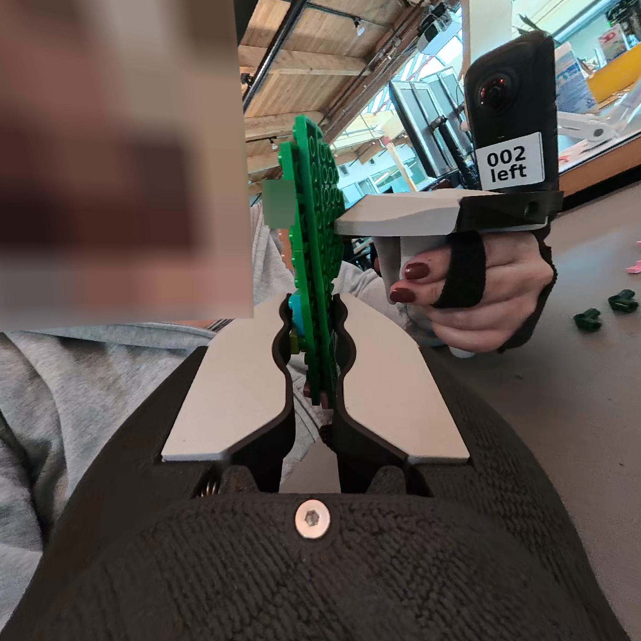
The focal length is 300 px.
Given point (x=430, y=45) and the turquoise brick at (x=295, y=314), return the one farther from the camera. Answer: Point (x=430, y=45)
How far are point (x=430, y=45) and point (x=334, y=33) from each other (m)? Answer: 1.41 metres
I need to know if point (x=267, y=36) is closer than 7 metres to the camera. (yes/no) Answer: Yes
How far from the turquoise brick at (x=295, y=314) is point (x=79, y=399) (m)? Answer: 0.19 metres
How far off is point (x=593, y=0) from whoever took this picture (m)? Answer: 3.75 metres
How far is point (x=320, y=17) from where the picture was taken (m)? Answer: 3.66 metres
